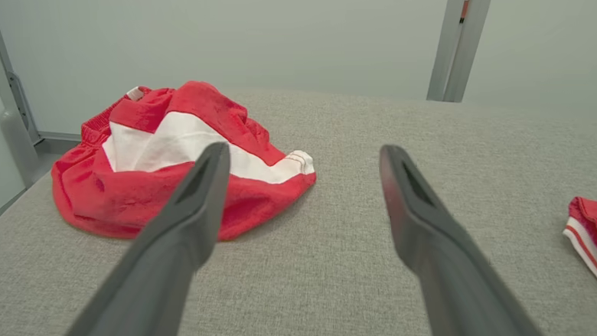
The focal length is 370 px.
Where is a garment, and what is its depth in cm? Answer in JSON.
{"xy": [118, 174], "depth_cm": 25.3}
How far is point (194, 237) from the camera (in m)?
0.081
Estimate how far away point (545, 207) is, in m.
0.297
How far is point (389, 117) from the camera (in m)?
0.428
